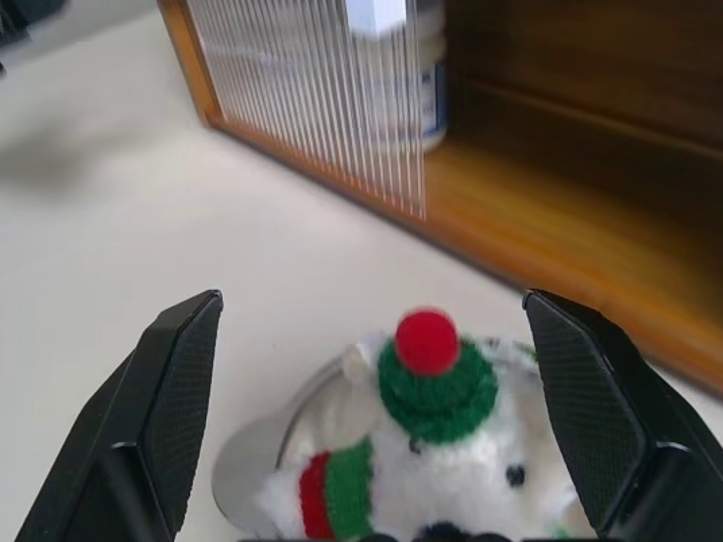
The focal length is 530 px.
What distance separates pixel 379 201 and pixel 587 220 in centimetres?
12.4

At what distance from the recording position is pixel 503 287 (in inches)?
11.64

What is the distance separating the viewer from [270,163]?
16.42 inches

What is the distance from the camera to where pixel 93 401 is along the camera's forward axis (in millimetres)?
71

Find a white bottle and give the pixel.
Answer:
(424, 69)

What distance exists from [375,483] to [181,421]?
100 millimetres

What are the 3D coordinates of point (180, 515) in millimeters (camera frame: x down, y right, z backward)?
(38, -28, -79)

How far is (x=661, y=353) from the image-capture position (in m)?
0.249

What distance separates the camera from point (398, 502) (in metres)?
0.161

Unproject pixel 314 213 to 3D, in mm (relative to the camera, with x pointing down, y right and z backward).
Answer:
(-40, -33, -370)

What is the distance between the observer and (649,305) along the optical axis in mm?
262

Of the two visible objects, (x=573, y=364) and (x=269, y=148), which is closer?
(x=573, y=364)

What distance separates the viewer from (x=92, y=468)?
6.3cm

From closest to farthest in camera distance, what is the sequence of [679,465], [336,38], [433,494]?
[679,465] < [433,494] < [336,38]

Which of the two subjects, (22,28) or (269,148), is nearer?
(22,28)

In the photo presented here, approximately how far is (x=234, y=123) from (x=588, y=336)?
39.1cm

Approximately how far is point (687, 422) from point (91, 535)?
77mm

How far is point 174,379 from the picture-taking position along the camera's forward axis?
0.078 m
